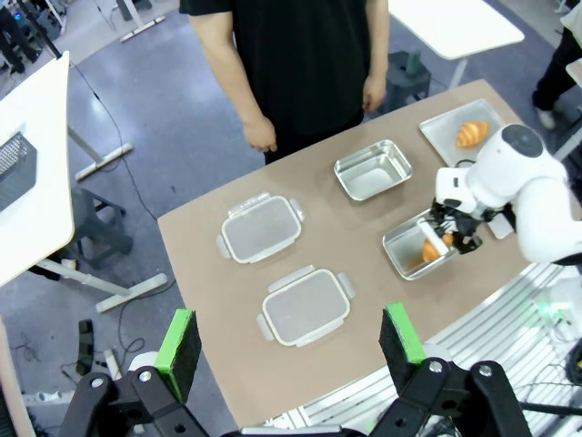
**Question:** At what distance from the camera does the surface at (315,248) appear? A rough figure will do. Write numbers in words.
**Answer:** three feet

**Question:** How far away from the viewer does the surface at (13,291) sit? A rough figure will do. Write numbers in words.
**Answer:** six feet

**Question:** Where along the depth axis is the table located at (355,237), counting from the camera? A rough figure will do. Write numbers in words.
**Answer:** three feet

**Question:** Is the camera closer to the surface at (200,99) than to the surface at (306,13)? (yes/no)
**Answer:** no

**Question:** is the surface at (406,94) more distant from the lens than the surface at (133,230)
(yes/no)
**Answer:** no

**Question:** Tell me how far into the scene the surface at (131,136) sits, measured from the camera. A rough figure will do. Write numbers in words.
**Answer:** seven feet

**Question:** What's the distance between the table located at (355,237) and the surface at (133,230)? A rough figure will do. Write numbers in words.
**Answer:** five feet

